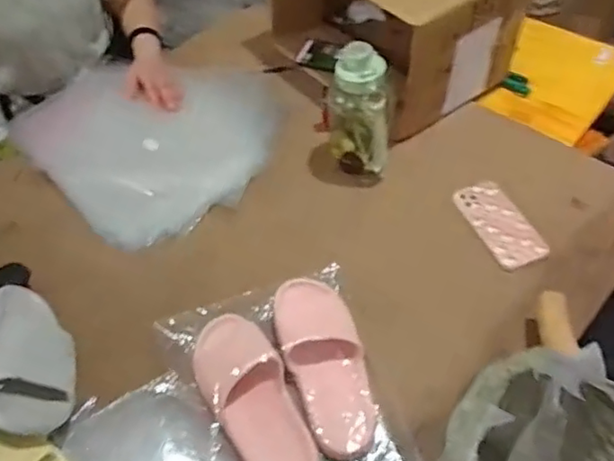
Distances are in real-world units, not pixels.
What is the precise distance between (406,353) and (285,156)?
438mm

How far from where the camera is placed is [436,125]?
109.4cm

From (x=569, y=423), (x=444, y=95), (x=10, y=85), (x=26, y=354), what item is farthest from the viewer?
(x=10, y=85)

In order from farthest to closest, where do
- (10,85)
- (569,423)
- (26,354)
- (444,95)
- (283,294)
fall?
(10,85) > (444,95) > (283,294) > (26,354) > (569,423)

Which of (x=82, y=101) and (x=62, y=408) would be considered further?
(x=82, y=101)

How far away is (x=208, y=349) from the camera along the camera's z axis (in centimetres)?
79.3

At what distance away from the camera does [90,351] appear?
0.867 metres

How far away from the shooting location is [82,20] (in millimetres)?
1189

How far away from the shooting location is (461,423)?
1.486 feet

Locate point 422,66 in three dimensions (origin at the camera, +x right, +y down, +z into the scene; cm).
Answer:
(18.1, -25.8, 93.3)

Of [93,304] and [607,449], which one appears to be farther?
[93,304]

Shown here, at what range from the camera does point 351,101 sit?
36.43 inches

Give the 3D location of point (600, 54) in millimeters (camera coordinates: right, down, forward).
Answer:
(582, -349, 1187)

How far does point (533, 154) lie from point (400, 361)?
17.67 inches

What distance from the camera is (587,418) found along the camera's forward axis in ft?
1.915

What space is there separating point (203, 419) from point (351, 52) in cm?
54.7

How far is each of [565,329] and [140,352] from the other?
58.8 centimetres

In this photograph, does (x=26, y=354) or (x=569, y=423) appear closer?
(x=569, y=423)

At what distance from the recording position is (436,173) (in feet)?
3.640

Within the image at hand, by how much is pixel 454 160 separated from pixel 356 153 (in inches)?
9.08

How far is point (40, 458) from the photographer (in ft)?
2.139

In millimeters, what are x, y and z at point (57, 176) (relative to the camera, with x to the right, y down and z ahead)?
(-427, -91, 994)

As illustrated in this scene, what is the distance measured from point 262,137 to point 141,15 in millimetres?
448
